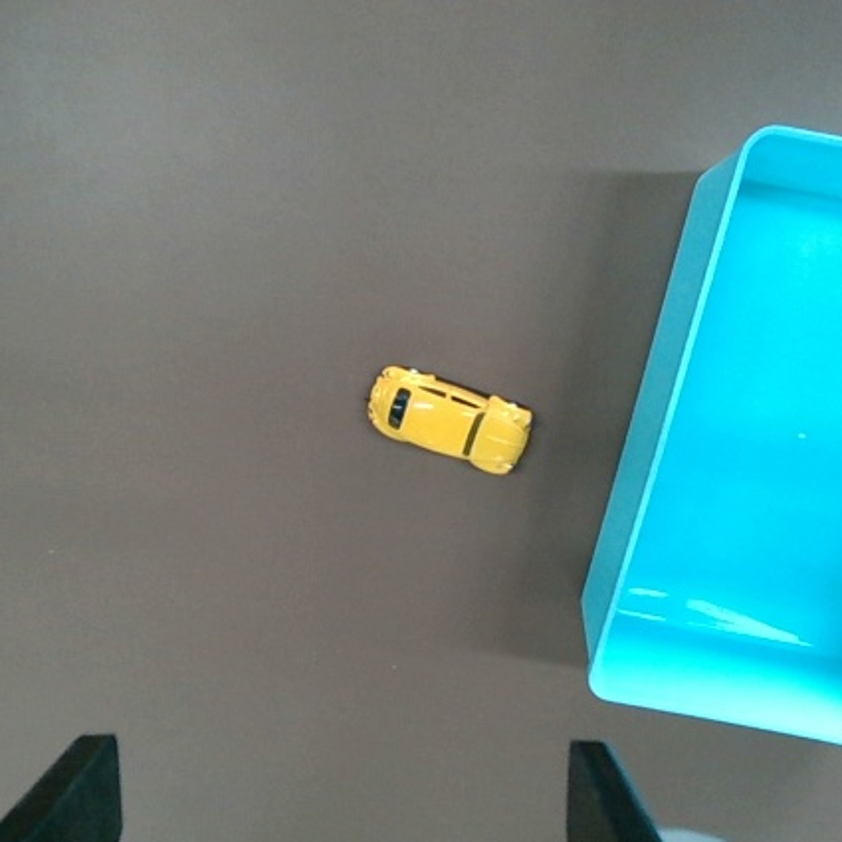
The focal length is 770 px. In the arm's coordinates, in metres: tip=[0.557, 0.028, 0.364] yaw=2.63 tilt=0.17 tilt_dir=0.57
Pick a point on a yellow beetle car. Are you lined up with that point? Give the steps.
Yellow beetle car: at (424, 411)
Going straight down, the gripper lands at: (419, 434)
Gap right in the image ≈ 0.004 m
Gap up in the image ≈ 0.015 m
Image right, in the arm's axes = (cos(yaw), sin(yaw)) = (cos(2.63), sin(2.63)) = (-0.872, 0.490)
Image up, in the arm's axes = (-sin(yaw), cos(yaw)) = (-0.490, -0.872)
Move = gap right · image right + gap up · image up = 0.004 · (-0.872, 0.490) + 0.015 · (-0.490, -0.872) = (-0.011, -0.011) m
Goal = tip + move = (0.557, 0.028) + (-0.011, -0.011) = (0.546, 0.017) m
Length of the move = √((-0.011)² + (-0.011)²) = 0.016 m
Lined up (within 0.02 m)? 0.016 < 0.02, so yes
